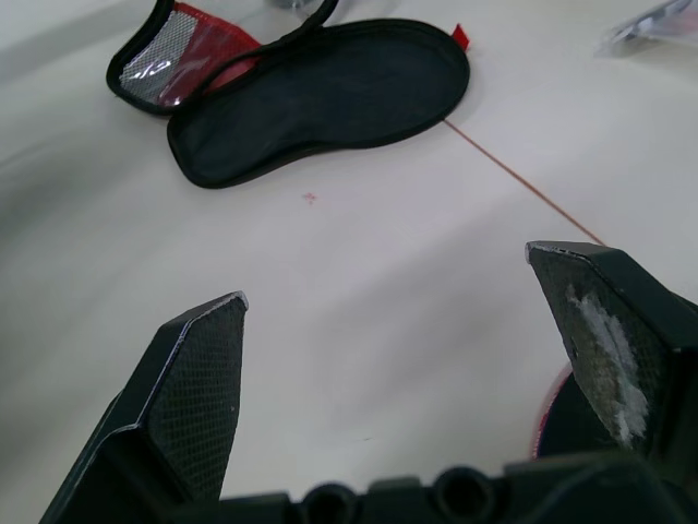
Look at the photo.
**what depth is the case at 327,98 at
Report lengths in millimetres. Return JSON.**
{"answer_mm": 350}

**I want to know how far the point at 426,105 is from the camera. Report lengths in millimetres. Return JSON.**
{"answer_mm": 336}

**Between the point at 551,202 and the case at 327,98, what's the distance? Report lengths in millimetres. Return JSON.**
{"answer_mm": 190}

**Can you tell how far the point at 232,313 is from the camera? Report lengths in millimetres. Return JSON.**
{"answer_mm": 93}

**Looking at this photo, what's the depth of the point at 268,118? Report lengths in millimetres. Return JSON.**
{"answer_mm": 343}

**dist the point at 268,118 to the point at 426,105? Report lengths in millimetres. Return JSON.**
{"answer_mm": 126}

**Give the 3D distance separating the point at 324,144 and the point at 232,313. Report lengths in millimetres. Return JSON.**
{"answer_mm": 254}

